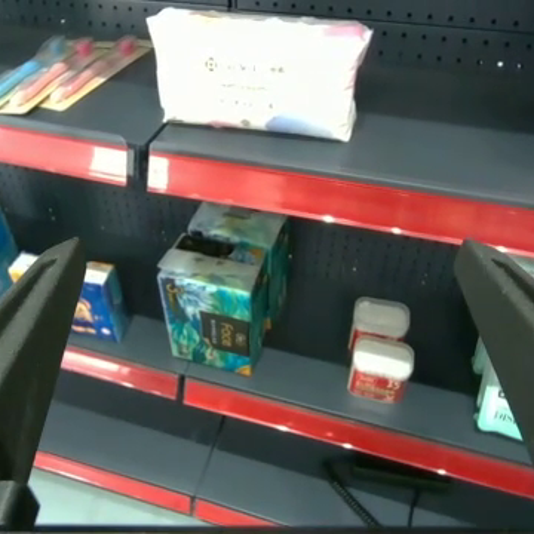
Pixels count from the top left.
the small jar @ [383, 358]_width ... 8.0 centimetres.
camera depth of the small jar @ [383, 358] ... 67.5 centimetres.
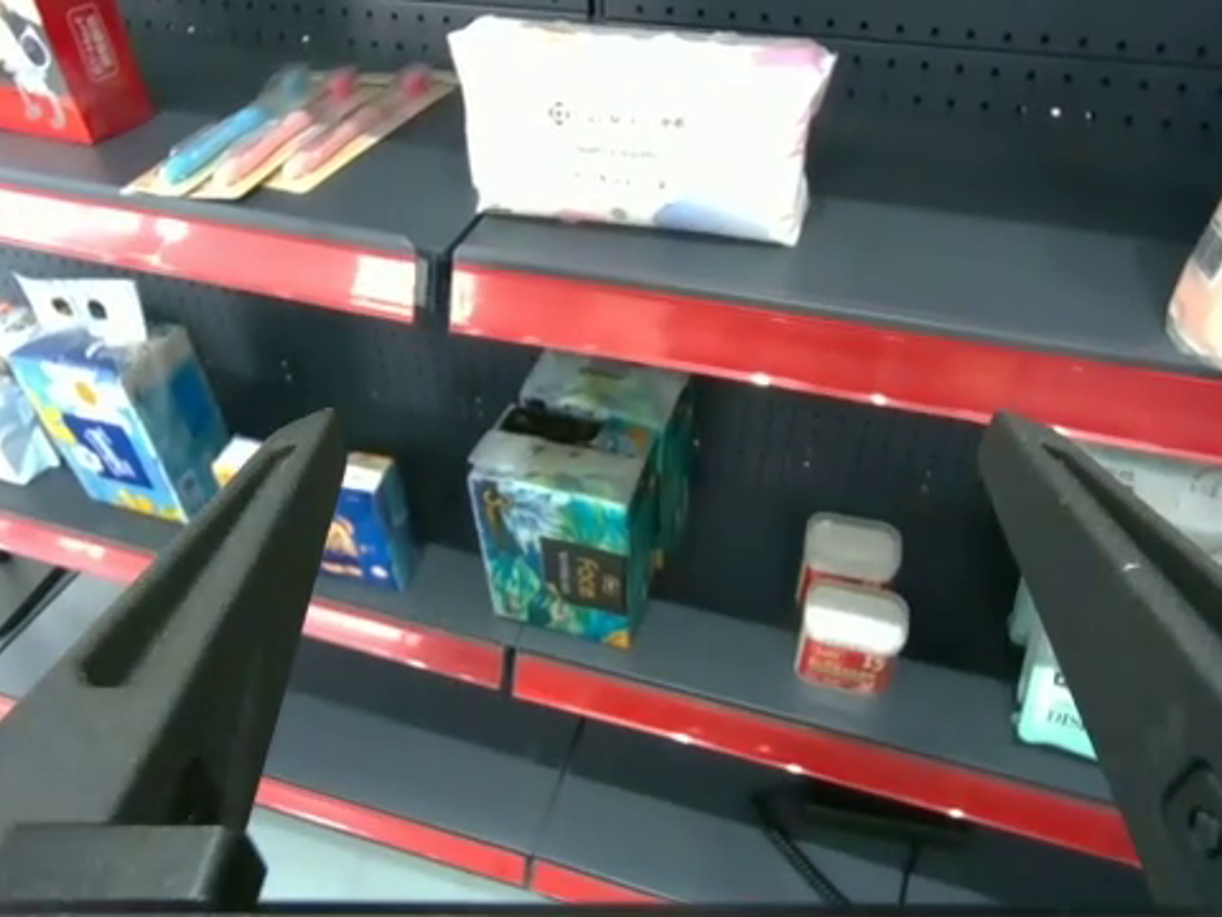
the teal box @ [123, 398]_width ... 16.2 centimetres.
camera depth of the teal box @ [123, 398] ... 71.8 centimetres.
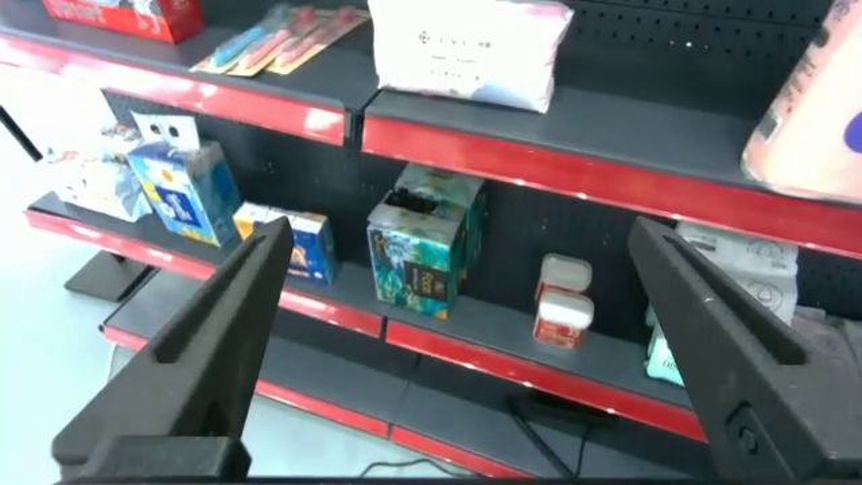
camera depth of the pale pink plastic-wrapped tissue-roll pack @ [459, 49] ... 44.6 centimetres.
